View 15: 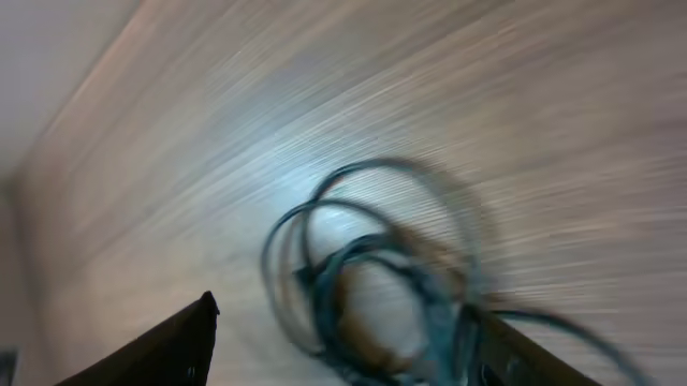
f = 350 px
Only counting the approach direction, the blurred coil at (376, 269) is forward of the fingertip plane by 156 millimeters.
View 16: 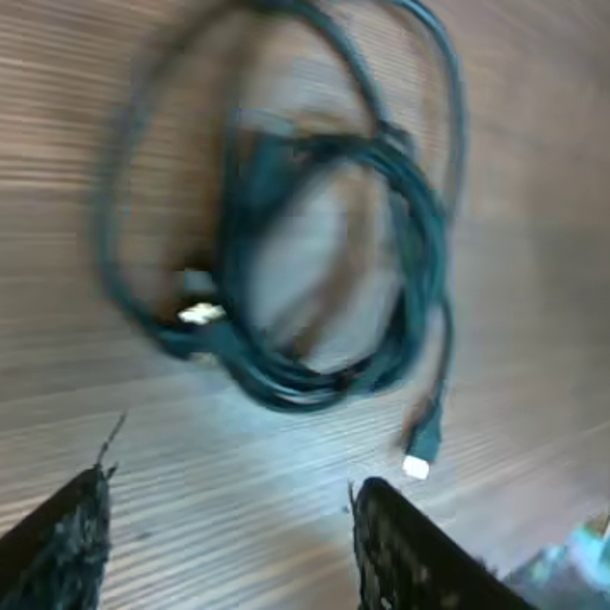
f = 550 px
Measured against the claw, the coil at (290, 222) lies right.
